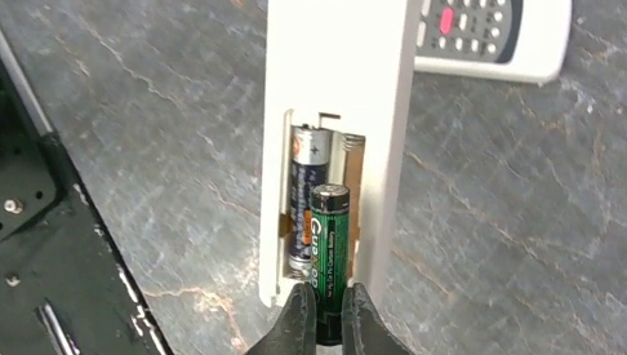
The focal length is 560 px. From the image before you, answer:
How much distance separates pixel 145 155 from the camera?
397 millimetres

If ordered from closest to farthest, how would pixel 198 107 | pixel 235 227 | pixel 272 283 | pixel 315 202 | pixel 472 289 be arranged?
pixel 315 202
pixel 272 283
pixel 472 289
pixel 235 227
pixel 198 107

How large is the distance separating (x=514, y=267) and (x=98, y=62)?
12.70 inches

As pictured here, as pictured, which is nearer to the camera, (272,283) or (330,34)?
(330,34)

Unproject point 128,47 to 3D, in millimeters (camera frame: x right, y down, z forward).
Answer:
(-133, -93, 418)

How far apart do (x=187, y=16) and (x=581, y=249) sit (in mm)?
301

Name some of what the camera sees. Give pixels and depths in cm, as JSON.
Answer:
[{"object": "green battery", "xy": [329, 244], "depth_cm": 13.8}, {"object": "white remote control", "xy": [341, 75], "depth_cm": 14.1}]

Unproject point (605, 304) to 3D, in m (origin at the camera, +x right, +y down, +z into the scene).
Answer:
(0.161, 0.070, 0.294)

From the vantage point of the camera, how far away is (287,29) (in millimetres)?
143

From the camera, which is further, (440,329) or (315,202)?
(440,329)

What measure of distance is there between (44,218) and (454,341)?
0.300 meters

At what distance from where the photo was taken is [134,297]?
0.379 meters

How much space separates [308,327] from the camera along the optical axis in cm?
10.7

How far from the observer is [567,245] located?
306 mm

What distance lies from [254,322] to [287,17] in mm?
249

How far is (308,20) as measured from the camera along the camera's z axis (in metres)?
0.140

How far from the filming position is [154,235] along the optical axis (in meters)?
0.384

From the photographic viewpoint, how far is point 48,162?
1.357ft
